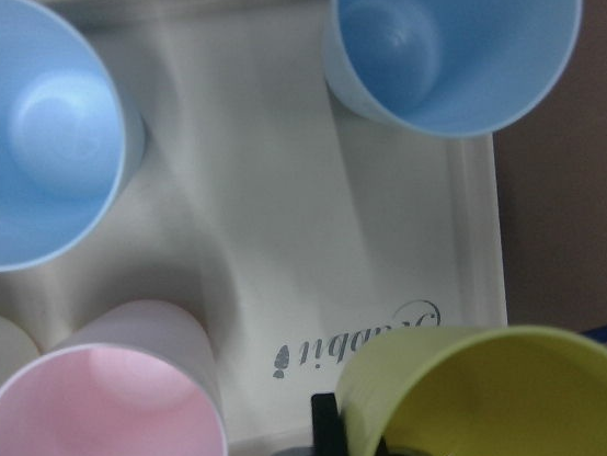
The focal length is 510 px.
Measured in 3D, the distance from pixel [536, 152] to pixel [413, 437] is 15 centimeters.
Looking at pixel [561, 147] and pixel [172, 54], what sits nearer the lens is pixel [172, 54].
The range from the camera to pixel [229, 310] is 24 centimeters.
